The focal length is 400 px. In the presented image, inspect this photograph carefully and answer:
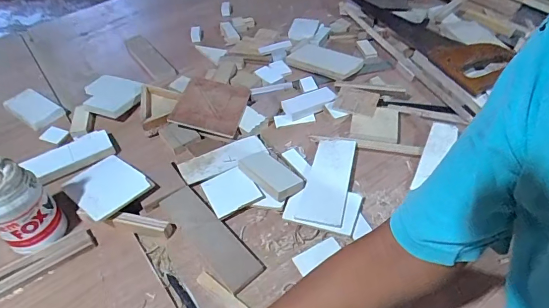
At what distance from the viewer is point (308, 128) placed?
2.380 feet

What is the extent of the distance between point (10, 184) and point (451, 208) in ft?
1.681

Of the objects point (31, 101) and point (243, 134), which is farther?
point (31, 101)

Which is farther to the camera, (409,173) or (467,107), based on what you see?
(467,107)

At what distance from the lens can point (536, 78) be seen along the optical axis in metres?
0.230

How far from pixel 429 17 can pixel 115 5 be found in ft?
2.817

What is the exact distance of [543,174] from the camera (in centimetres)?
22.7

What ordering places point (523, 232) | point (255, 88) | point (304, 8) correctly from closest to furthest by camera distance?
point (523, 232) → point (255, 88) → point (304, 8)

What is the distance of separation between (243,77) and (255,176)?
11.72 inches

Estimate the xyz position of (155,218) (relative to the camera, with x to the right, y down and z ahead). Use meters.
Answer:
(-0.175, 0.095, 0.585)

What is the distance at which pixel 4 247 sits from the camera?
58.0cm

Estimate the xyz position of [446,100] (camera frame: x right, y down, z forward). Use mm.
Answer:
(323, -100, 738)

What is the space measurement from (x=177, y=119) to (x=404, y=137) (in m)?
0.398

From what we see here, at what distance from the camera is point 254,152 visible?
26.18 inches

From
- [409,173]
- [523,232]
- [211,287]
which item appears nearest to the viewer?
[523,232]

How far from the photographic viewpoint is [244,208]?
0.600 meters

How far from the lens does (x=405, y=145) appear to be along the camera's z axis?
0.671 meters

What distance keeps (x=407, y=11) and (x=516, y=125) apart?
771 mm

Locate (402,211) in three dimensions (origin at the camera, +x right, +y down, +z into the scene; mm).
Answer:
(112, 50, 343)

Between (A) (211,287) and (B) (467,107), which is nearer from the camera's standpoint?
(A) (211,287)

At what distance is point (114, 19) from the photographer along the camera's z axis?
3.693 feet

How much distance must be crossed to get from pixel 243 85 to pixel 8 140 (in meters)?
0.458

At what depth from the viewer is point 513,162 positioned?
0.794ft
